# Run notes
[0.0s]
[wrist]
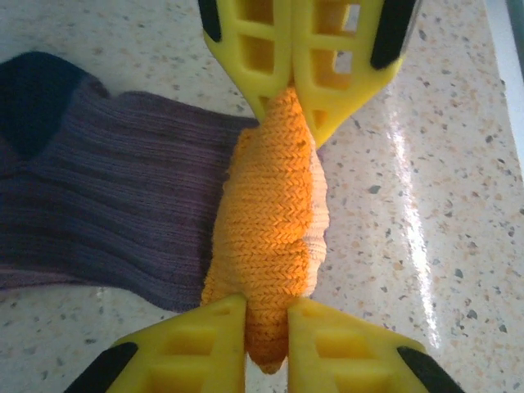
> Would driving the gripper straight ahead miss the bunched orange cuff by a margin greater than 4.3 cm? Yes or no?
no
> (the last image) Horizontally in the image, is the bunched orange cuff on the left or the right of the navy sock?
right
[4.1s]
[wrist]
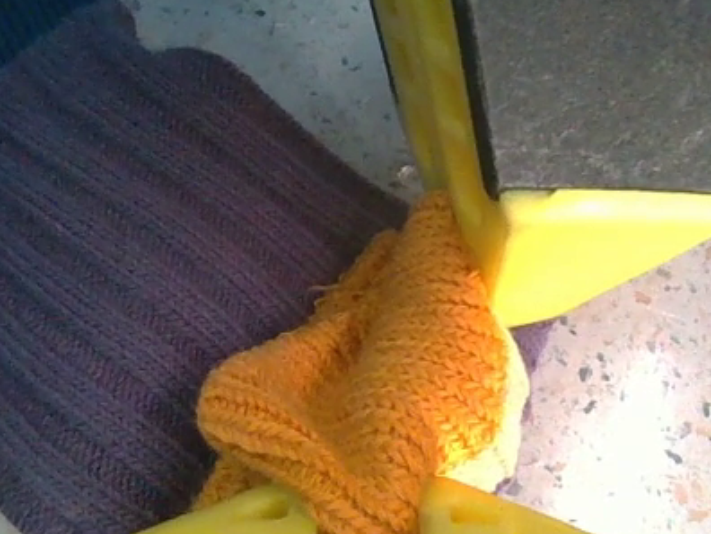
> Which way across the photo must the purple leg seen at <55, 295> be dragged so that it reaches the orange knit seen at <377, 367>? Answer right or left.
right
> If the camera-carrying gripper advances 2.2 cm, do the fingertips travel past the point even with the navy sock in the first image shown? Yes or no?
no
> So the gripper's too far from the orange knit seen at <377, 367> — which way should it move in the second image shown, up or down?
up
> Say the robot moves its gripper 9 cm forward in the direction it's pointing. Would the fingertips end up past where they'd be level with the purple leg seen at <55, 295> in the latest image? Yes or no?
yes
